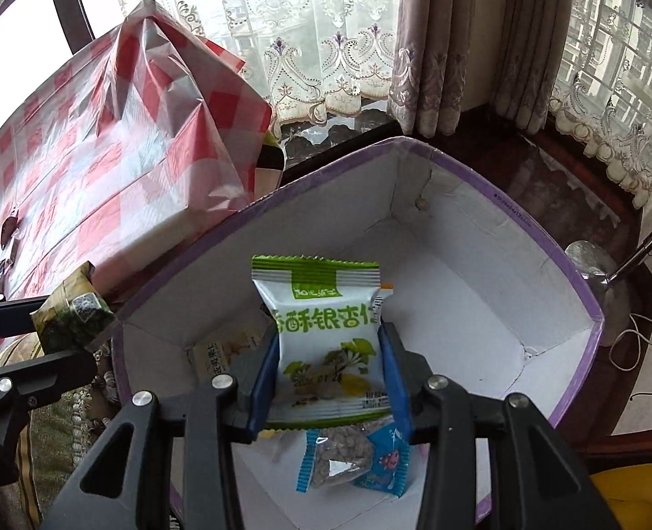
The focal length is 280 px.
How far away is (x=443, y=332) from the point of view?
0.824 ft

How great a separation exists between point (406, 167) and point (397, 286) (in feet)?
0.392

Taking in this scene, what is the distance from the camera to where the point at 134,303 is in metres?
0.176

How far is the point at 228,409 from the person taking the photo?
2.80 inches

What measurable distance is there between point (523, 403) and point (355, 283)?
8.5 centimetres

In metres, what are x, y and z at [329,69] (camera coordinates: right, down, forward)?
(0.008, -0.683, 0.804)

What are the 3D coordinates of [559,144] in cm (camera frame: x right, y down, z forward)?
(126.1, -64.4, 100.1)

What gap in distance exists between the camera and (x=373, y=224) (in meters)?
0.316

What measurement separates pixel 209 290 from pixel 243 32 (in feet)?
2.358

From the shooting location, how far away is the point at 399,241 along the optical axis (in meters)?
0.304

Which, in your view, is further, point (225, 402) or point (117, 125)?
point (117, 125)

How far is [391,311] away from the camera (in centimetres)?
26.8

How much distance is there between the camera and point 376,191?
10.54 inches

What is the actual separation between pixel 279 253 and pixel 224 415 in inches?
7.68

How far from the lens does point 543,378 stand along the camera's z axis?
165mm

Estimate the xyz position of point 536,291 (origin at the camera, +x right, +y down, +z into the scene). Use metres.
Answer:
(0.181, 0.025, 0.191)

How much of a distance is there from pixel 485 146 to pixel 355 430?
1.429 m

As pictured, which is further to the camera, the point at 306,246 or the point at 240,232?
the point at 306,246

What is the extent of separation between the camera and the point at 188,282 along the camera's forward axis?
0.204 meters

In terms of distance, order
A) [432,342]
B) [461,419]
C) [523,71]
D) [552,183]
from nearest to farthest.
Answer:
[461,419] → [432,342] → [523,71] → [552,183]

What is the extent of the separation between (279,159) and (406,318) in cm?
39.6

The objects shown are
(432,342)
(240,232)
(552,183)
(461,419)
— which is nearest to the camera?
(461,419)

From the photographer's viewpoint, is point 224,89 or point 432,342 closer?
point 432,342
